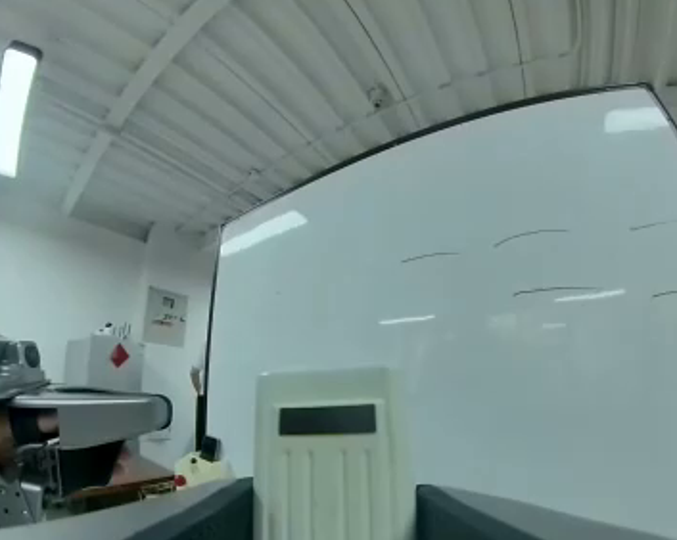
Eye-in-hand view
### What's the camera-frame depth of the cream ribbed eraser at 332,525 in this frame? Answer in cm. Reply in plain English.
Its depth is about 6.1 cm.

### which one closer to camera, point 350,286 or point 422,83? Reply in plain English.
Point 350,286 is nearer the lens.

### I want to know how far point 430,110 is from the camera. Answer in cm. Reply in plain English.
Depth: 178.2 cm.

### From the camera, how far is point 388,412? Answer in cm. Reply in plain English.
8.1 cm, roughly.

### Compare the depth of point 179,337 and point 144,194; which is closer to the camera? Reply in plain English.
Point 144,194 is in front.

